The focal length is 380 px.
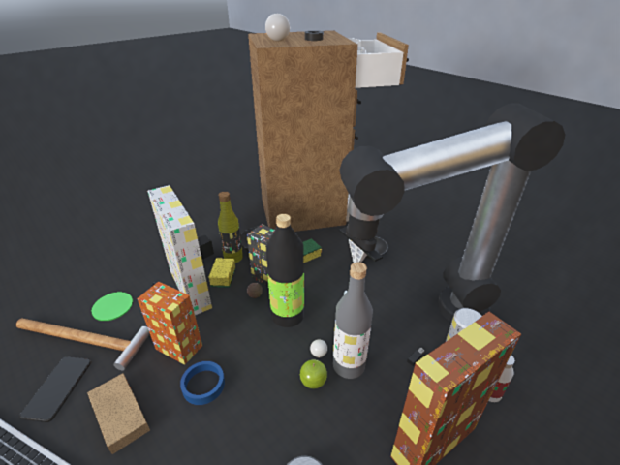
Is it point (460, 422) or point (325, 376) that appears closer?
point (460, 422)

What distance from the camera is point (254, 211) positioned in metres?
1.440

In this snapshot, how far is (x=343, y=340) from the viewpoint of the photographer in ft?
2.637

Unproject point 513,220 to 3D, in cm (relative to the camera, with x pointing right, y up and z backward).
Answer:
(74.0, 4.4, -139.3)

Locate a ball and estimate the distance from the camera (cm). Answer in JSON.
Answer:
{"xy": [277, 27], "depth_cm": 101.4}

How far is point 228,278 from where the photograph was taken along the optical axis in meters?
1.091

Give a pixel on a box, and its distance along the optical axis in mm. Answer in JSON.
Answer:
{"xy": [180, 247], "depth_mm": 895}

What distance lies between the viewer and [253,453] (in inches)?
29.14

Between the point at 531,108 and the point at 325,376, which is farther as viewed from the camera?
the point at 531,108

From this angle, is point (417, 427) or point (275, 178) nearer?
point (417, 427)

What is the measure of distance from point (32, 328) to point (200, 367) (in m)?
0.460

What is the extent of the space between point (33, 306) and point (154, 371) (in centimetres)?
44.6

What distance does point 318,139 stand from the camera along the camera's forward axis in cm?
115.7

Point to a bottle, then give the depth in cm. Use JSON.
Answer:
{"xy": [353, 326], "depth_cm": 76.9}

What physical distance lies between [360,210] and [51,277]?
3.215 feet

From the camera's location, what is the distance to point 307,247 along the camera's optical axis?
1206 millimetres

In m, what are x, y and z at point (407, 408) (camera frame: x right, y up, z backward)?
(0.159, -0.286, -0.625)

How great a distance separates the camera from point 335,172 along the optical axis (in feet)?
4.062

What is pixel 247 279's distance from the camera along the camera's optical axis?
113.9 centimetres

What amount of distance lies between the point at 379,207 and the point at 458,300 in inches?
16.80
